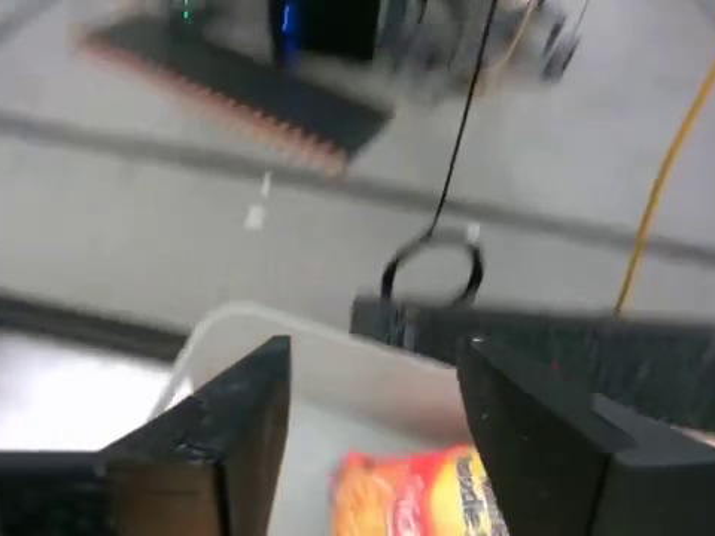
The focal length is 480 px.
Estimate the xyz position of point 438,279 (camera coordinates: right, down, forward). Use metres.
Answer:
(0.237, 0.033, 1.447)

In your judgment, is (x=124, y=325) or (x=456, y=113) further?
(x=456, y=113)

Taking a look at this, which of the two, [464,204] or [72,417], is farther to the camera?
[464,204]

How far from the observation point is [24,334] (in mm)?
296

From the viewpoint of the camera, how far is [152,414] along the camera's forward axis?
20.5cm

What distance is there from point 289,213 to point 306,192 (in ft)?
0.368

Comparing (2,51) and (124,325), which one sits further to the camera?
(2,51)

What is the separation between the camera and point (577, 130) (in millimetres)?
2019

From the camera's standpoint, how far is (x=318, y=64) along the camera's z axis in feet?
6.905

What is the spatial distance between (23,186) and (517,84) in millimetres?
1997

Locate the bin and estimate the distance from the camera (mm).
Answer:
(313, 428), 284 mm

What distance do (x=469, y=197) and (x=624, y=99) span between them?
3.599ft

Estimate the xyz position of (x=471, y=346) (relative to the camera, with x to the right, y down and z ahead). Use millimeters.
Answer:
(23, 16, 100)

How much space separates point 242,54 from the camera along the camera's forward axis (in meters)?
2.086

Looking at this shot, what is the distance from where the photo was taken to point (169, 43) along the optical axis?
2077mm

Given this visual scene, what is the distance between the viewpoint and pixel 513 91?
2.152 m

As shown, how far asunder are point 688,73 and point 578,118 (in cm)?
83.0

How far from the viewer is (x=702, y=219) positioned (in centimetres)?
176.6
